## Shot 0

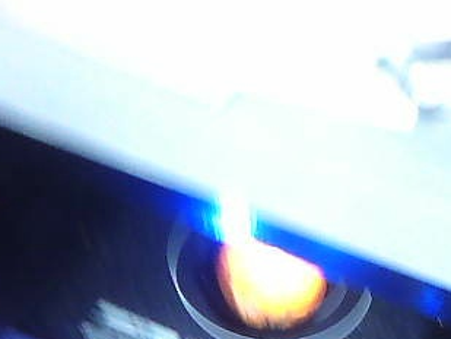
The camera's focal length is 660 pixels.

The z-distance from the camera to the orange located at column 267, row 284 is 0.432 m.
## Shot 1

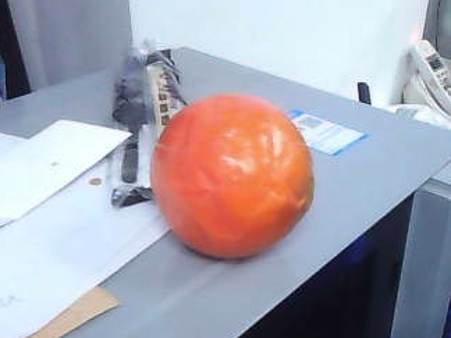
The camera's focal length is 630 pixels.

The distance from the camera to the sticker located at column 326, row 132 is 0.437 m.
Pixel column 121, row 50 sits 0.700 m from the camera.
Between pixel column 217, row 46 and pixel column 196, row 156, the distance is 0.505 m.
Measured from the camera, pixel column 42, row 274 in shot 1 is 0.302 m away.
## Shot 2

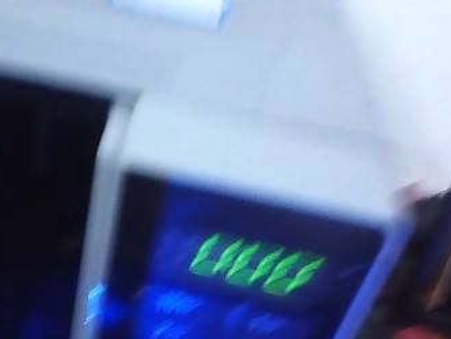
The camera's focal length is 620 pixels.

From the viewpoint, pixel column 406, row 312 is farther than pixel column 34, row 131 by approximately 0.211 m.
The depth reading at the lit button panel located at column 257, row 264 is 0.173 m.
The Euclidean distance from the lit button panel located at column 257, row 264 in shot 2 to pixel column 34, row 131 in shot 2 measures 0.081 m.
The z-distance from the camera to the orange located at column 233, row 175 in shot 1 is 0.271 m.
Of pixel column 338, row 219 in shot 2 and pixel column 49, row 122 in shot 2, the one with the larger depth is pixel column 49, row 122 in shot 2.
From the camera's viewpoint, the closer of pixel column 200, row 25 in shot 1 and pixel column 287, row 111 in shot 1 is pixel column 287, row 111 in shot 1.
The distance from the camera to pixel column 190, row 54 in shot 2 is 0.208 m.
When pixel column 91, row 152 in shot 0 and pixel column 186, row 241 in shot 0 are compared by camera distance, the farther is pixel column 186, row 241 in shot 0.
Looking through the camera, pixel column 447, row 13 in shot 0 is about 0.365 m away.
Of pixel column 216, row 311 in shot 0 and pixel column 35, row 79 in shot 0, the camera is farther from pixel column 216, row 311 in shot 0.
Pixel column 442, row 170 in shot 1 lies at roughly 0.392 m from the camera.
